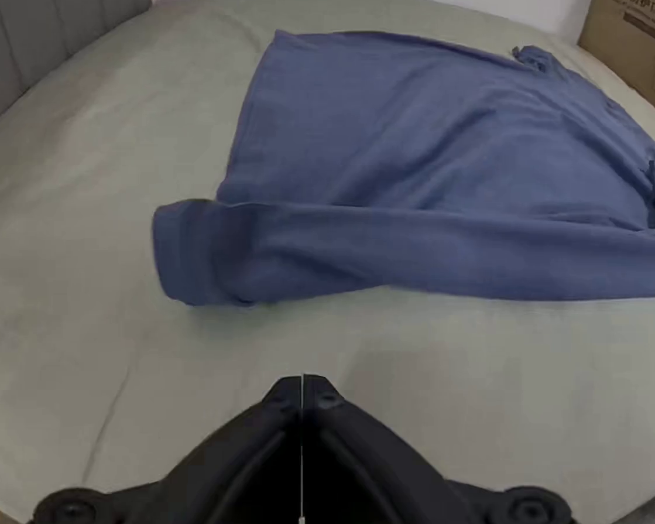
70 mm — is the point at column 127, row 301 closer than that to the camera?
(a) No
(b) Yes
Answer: a
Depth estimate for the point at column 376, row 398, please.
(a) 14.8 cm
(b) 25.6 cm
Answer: a
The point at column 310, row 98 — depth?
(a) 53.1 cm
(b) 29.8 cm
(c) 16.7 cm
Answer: b
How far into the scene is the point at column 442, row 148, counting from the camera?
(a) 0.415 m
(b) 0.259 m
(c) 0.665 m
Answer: b
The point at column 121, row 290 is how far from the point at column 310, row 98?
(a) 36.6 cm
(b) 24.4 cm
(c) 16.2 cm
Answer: b
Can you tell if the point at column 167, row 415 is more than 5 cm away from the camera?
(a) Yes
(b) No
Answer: a
